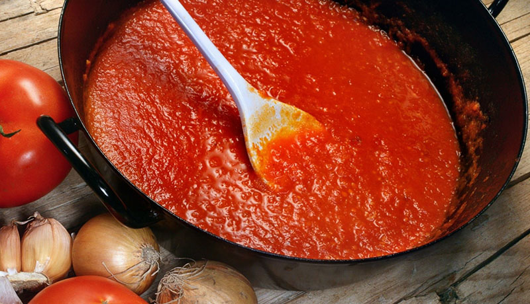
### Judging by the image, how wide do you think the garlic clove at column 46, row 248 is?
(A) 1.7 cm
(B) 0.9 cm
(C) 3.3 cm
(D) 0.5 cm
C

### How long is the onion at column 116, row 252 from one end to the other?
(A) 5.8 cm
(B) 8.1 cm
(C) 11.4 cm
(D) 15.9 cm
A

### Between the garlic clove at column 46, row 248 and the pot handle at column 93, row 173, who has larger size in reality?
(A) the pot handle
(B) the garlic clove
A

